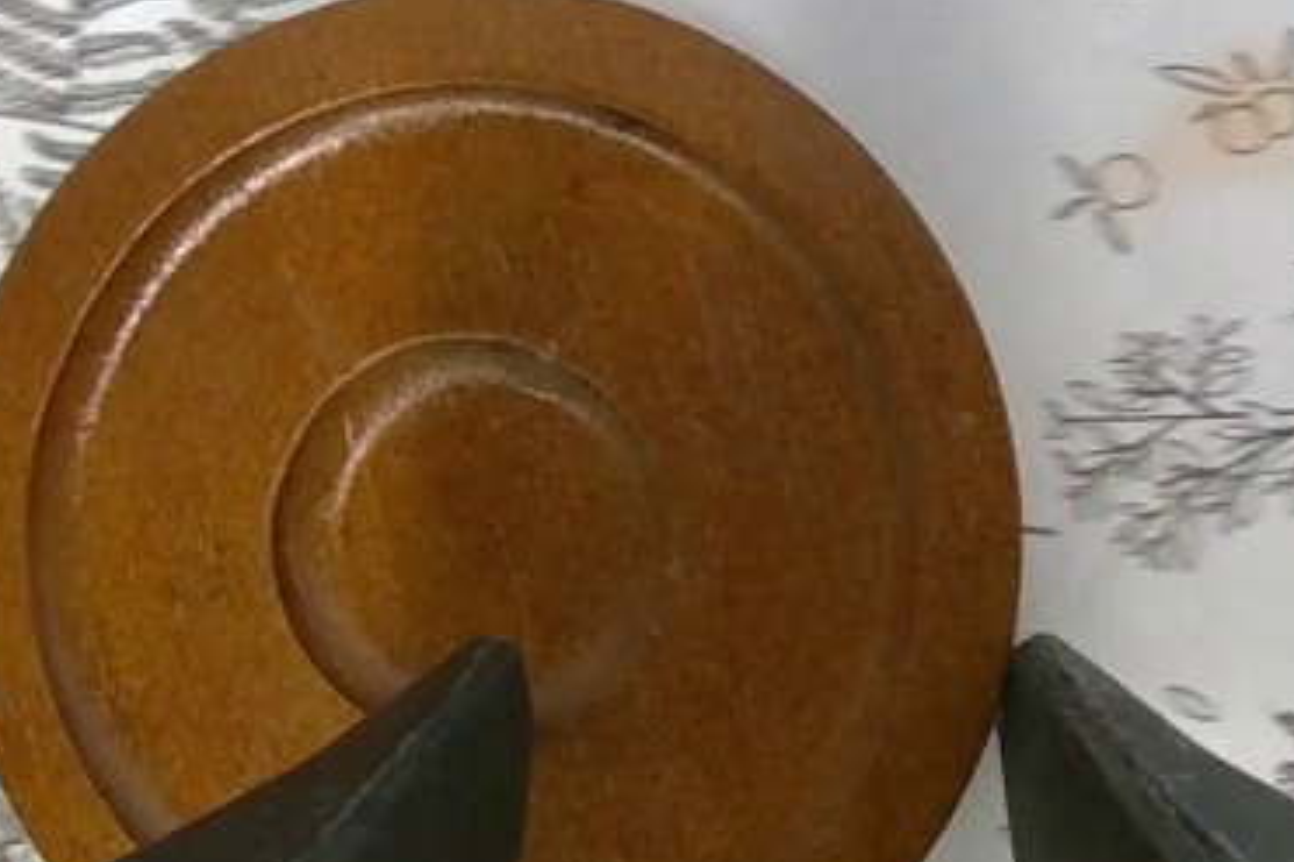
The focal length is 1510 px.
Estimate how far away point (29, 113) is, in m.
0.165
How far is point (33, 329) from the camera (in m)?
0.154
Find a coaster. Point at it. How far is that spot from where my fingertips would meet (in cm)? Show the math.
Where the fingertips would meet: at (763, 671), depth: about 14.9 cm
Coaster: at (483, 343), depth: about 15.3 cm
Ahead = object depth - fingertip depth = 15.3 - 14.9 = 0.4 cm
Right of the fingertips: about -2.8 cm
Down from the fingertips: about -3.3 cm
Total distance = sqrt(ahead^2 + right^2 + down^2) = sqrt(0.4^2 + (-2.8)^2 + (-3.3)^2) = 4.3 cm
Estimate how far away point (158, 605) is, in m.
0.156
